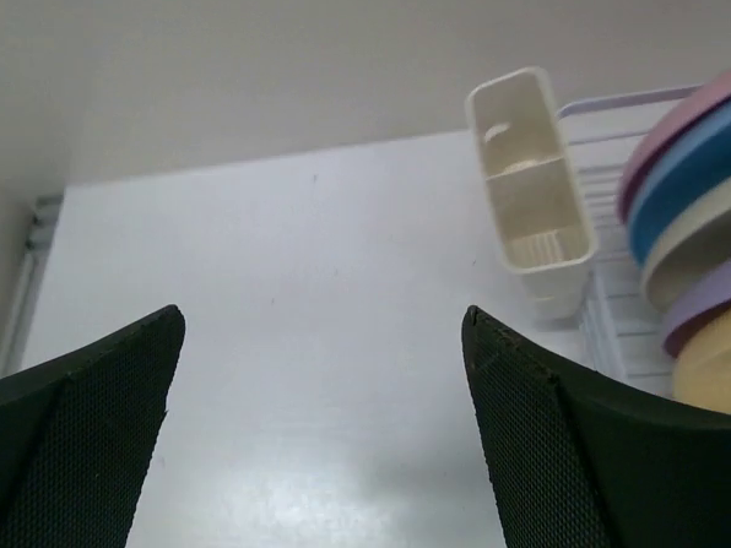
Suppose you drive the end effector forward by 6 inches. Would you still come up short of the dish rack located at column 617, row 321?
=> No.
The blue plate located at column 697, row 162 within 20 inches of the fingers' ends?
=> Yes.
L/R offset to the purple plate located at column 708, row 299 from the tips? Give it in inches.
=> 7.1 inches to the right.
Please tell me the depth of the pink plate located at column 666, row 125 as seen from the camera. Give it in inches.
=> 10.2 inches.
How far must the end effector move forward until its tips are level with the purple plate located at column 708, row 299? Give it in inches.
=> 1.8 inches.
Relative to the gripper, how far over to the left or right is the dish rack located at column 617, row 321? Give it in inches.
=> 8.2 inches to the right.
